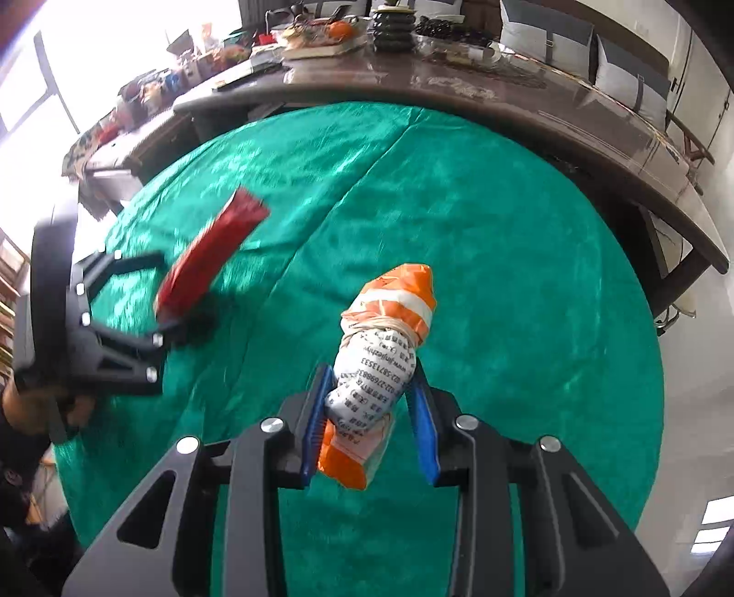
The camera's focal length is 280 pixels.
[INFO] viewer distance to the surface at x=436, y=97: 12.2 in
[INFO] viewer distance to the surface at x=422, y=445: 3.1 in
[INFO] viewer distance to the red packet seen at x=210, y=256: 6.8 in
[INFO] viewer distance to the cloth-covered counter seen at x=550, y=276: 7.8 in
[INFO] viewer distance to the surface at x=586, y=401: 5.8 in
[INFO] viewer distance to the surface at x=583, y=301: 7.3 in
